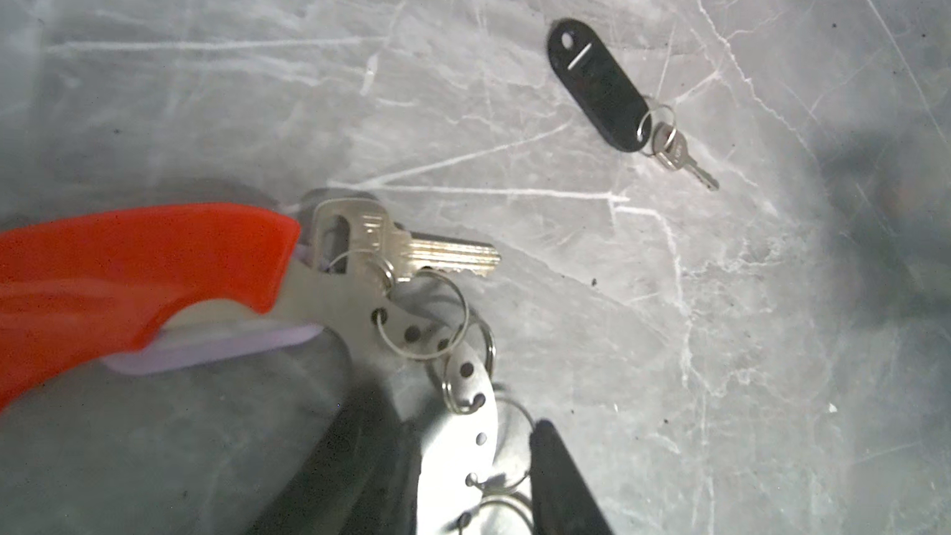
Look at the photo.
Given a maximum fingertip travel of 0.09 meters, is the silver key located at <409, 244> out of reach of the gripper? No
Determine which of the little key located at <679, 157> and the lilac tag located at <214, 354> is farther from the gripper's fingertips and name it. little key
